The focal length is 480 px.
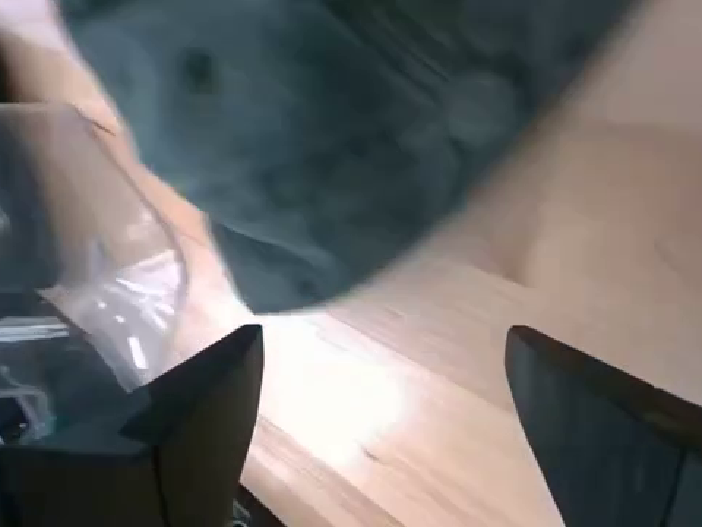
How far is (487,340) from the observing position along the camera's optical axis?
0.15 meters

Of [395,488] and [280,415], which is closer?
[395,488]

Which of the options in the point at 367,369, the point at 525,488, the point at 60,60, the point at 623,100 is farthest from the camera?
the point at 60,60

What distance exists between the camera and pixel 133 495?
0.05m

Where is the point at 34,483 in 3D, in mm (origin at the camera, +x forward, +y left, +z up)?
(39, 27, -18)

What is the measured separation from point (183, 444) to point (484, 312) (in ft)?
0.35

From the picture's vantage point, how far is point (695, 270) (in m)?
0.11

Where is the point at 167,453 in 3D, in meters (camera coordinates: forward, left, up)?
(0.060, 0.024, -0.024)

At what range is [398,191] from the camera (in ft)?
0.43

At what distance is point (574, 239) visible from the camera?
0.12 metres

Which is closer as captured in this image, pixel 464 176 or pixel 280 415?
pixel 464 176

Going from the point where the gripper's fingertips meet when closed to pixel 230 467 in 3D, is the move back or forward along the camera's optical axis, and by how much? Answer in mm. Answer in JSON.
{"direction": "back", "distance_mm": 27}

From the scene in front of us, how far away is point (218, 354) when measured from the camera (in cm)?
8.4

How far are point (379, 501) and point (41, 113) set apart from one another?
297 mm

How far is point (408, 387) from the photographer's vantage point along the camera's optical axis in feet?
0.61

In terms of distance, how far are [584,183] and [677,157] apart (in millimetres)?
20

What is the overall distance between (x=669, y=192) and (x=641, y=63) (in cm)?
2.8

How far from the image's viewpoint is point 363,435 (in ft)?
0.73

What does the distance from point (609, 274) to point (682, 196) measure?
2.5cm

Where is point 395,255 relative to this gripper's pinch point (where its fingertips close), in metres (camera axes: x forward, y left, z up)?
(0.032, -0.003, 0.021)

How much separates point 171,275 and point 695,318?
0.825 feet

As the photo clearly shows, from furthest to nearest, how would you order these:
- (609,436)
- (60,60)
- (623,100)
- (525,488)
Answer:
1. (60,60)
2. (525,488)
3. (623,100)
4. (609,436)

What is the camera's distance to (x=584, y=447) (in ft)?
0.26

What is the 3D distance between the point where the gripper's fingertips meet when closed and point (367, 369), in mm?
94

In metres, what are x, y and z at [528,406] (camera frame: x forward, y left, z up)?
(0.103, -0.039, -0.031)

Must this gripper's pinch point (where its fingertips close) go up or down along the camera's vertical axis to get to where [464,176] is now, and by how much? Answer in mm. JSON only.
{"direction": "up", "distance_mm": 41}

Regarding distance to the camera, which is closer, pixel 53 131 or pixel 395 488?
pixel 395 488
